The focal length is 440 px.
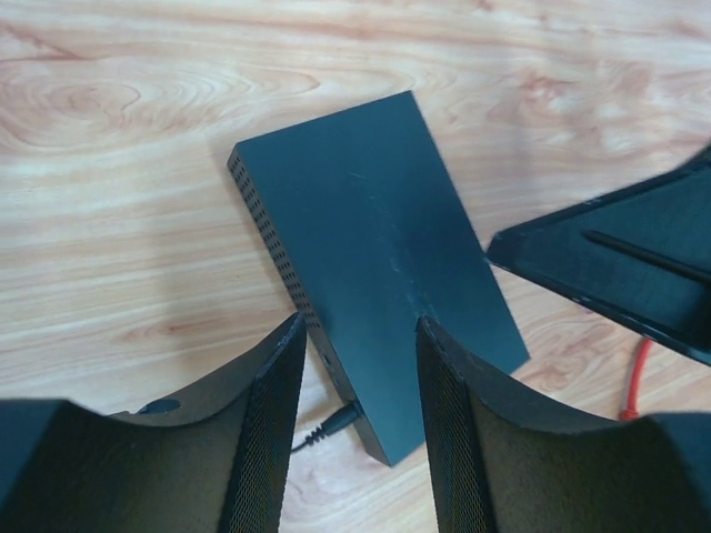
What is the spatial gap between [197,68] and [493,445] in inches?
8.25

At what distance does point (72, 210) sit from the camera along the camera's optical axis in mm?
175

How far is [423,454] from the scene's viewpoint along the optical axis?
229 millimetres

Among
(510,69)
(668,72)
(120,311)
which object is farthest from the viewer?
(668,72)

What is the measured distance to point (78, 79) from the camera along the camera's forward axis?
0.18m

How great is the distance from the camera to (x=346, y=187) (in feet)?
0.66

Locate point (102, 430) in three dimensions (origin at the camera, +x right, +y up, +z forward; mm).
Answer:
(-24, -15, 40)

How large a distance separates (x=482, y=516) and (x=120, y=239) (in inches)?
6.81

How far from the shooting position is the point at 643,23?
0.37 meters

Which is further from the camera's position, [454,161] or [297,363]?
[454,161]

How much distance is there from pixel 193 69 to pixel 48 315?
4.95 inches

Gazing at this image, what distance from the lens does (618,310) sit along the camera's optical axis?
146 mm

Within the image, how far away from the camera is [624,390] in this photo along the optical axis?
302 millimetres

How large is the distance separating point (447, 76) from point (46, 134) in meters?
0.21

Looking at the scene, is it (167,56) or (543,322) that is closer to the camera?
(167,56)

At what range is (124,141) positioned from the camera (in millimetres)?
186

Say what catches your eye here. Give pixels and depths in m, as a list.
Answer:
- switch (367, 244): 0.202 m
- black plug (334, 423): 0.195 m

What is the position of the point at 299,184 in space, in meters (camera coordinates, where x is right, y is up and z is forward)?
(-0.028, 0.037, 0.192)
